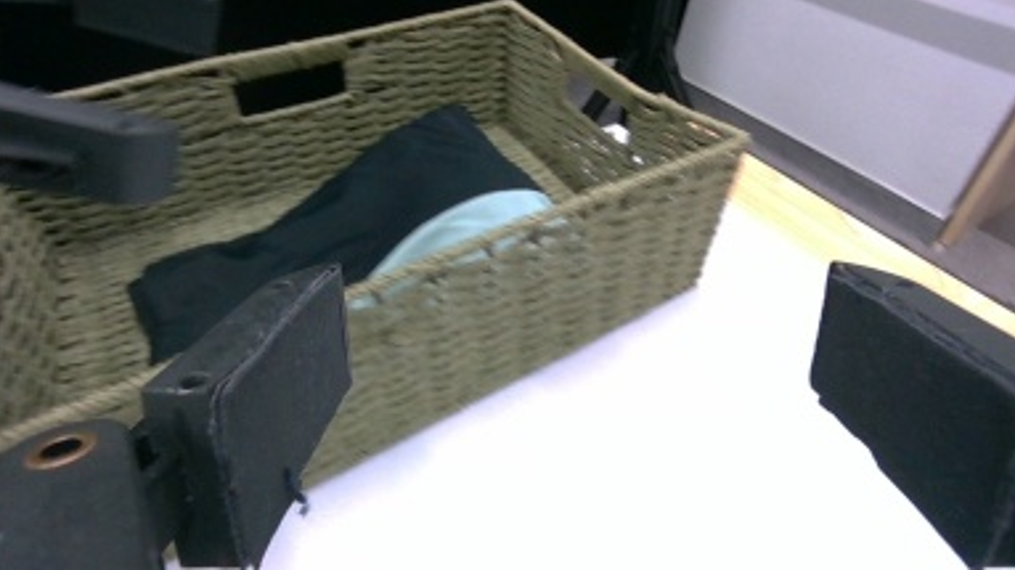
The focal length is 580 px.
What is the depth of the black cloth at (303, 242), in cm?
35.0
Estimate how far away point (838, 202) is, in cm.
142.8
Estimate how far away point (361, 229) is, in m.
0.352
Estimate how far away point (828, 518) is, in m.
0.278
